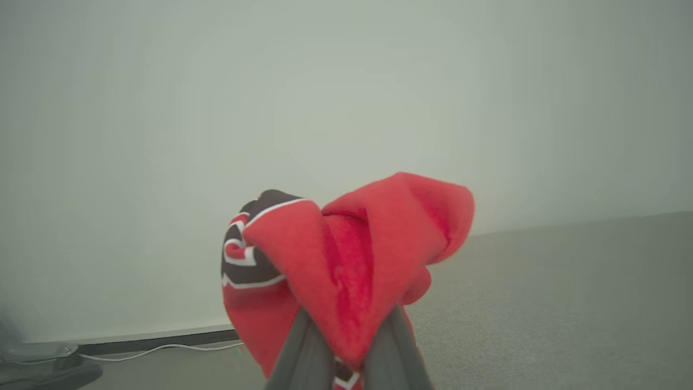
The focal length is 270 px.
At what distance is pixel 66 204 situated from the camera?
63.3 cm

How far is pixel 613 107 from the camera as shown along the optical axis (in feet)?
2.25

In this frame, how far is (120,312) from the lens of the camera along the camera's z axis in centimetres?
76.8

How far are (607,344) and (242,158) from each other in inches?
28.03

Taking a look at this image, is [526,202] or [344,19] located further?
[526,202]

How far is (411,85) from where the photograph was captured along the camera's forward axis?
61.4 centimetres

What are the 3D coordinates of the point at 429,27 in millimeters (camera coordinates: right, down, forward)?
(184, -409, 569)

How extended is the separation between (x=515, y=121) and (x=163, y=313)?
1124 mm

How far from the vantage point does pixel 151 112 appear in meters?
0.58

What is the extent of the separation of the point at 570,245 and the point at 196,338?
99.5cm

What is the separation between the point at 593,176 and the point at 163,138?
116.9 centimetres

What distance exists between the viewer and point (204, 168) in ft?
2.10

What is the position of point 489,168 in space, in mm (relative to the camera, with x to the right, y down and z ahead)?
(391, -130, 717)

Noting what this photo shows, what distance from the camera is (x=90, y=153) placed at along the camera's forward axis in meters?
0.60

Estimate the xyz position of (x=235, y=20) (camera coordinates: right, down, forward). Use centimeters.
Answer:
(-22.4, -39.8, 53.3)

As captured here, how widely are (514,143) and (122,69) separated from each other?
3.077 ft

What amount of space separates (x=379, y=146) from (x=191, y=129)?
442 millimetres

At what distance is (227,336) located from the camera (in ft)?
2.71

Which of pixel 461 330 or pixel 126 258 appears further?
pixel 126 258

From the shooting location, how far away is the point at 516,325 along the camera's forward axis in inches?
13.08

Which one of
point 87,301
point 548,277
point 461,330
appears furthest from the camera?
point 87,301

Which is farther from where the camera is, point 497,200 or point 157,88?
point 497,200

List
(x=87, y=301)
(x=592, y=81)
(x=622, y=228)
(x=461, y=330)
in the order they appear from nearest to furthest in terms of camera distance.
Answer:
(x=461, y=330) < (x=622, y=228) < (x=592, y=81) < (x=87, y=301)
